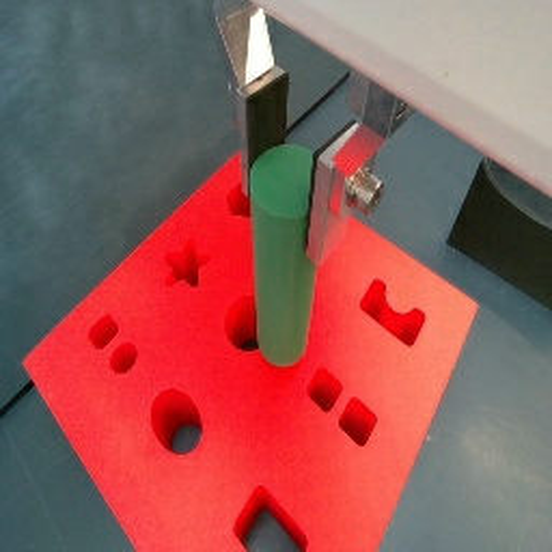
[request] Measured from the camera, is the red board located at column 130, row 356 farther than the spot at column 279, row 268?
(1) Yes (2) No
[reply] 1
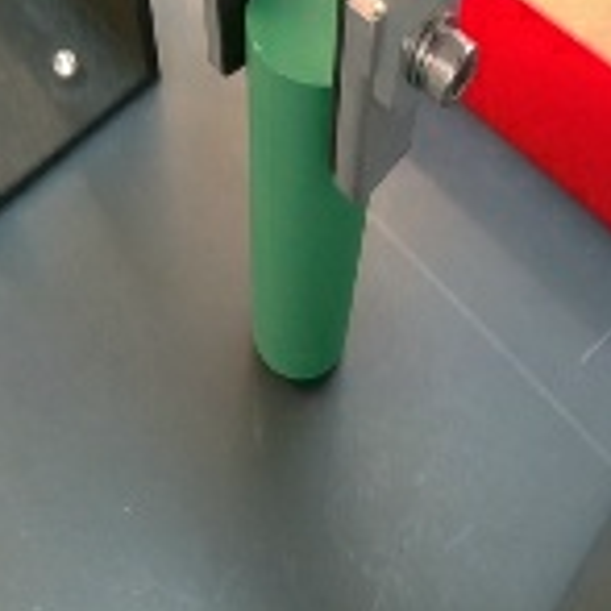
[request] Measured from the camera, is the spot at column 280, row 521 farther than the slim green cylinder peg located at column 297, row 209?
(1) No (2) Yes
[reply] 2
